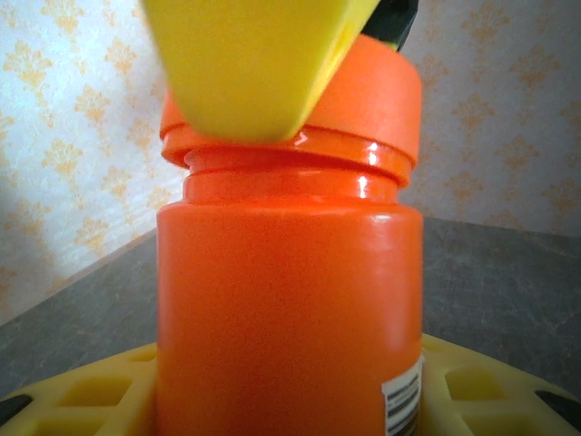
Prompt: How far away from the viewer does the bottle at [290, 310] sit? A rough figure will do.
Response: 5 cm

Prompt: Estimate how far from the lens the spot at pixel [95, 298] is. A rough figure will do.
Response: 47 cm

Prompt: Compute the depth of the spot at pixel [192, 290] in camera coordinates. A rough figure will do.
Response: 5 cm

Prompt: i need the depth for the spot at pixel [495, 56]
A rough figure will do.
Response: 51 cm

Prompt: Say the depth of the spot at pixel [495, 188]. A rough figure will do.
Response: 58 cm

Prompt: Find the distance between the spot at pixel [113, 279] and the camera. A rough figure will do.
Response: 50 cm

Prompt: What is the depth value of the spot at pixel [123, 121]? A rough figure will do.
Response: 59 cm

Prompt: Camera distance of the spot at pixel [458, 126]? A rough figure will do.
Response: 57 cm

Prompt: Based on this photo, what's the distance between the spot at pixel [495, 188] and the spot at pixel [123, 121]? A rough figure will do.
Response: 62 cm

